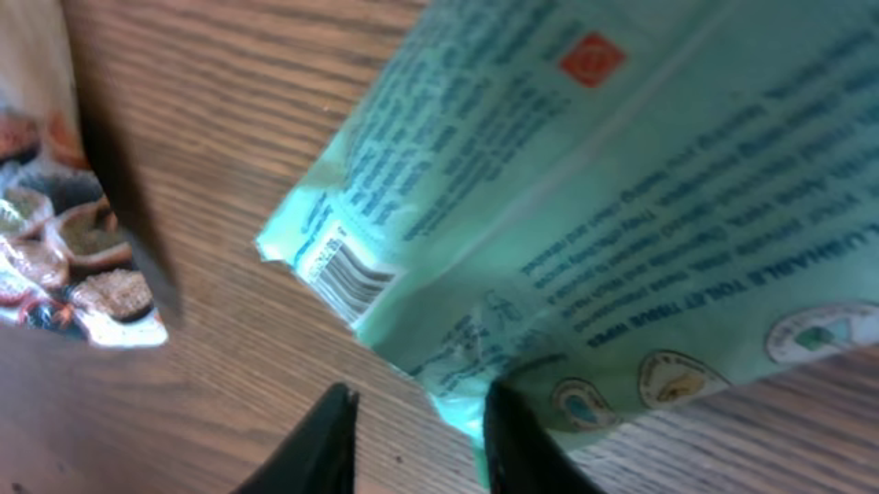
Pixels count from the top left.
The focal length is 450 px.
I need to know whether the teal packet seen at 574,224 is less than 3.2 inches from the hand's fingertips. (Y/N) -> Y.
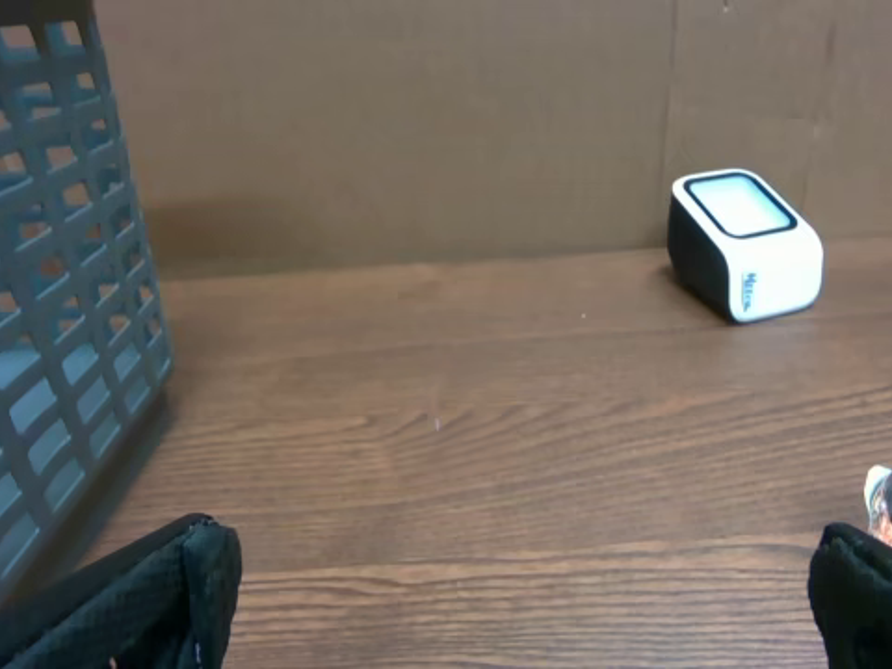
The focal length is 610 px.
I need to know whether the basket seen at 43,331 is less than 5 inches from the hand's fingertips. (Y/N) -> N.
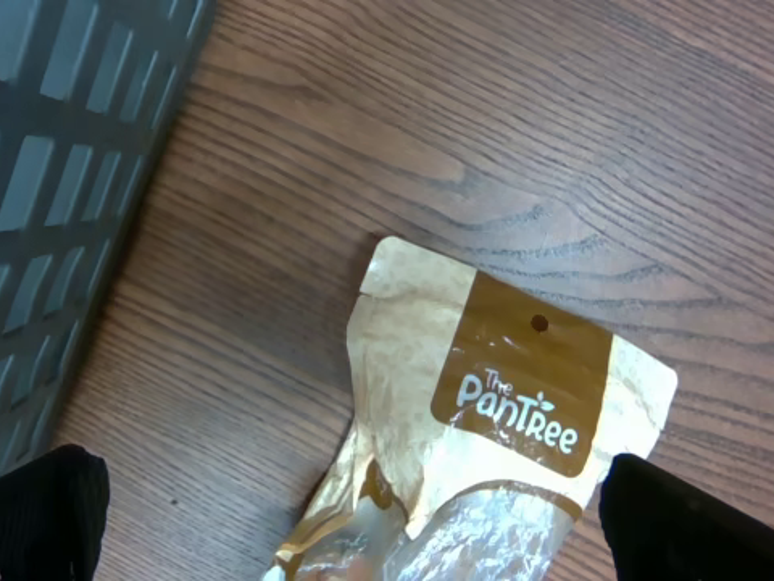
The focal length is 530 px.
I need to know whether the brown pouch seen at 505,394 is less than 6.8 inches from the hand's fingertips. (Y/N) -> Y.
